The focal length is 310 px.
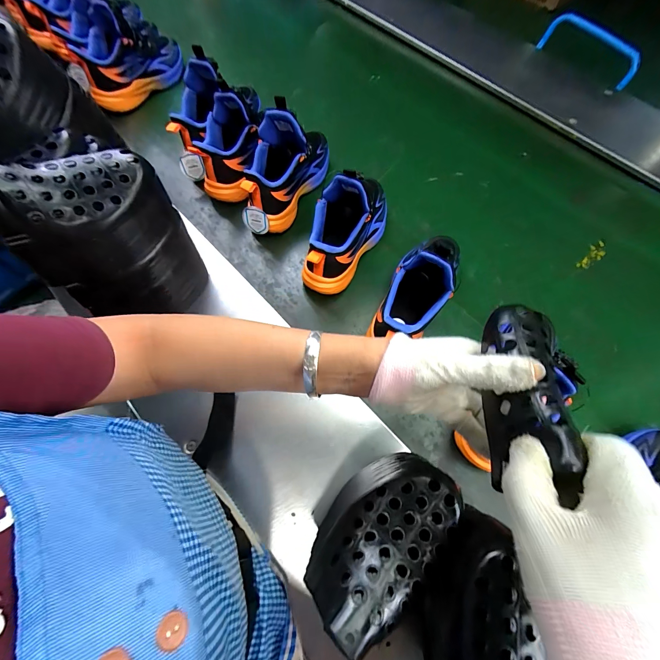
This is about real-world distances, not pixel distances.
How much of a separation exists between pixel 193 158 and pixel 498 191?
620mm

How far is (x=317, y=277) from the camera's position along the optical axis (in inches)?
19.34

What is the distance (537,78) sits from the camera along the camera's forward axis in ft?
4.122

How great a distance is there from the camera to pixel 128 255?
37.7 centimetres

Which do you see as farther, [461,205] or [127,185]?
[461,205]

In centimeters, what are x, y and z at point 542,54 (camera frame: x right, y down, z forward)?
(84.3, -108.8, 120.6)

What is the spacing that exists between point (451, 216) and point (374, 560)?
23.96 inches

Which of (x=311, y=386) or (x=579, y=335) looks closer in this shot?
(x=311, y=386)

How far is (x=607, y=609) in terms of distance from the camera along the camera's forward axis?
0.116 m

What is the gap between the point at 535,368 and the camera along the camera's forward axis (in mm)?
194

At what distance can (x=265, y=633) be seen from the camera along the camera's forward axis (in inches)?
12.26

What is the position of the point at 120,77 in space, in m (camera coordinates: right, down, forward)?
(-0.452, -0.544, 0.691)

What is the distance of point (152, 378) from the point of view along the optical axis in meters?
0.266

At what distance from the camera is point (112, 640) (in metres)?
0.155

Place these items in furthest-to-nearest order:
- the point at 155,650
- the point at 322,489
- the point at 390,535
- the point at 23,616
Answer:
the point at 322,489, the point at 390,535, the point at 155,650, the point at 23,616

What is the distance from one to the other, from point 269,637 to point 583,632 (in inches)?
12.54

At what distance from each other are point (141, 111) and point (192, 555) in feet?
3.073

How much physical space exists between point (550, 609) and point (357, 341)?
0.185 m

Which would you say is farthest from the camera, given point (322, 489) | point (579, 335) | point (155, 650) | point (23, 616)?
point (579, 335)

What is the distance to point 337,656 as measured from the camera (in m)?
0.329

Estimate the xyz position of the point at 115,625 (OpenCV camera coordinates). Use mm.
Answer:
(-108, 150, 158)

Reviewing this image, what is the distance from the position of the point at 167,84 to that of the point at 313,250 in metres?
0.680

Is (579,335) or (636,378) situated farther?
(636,378)
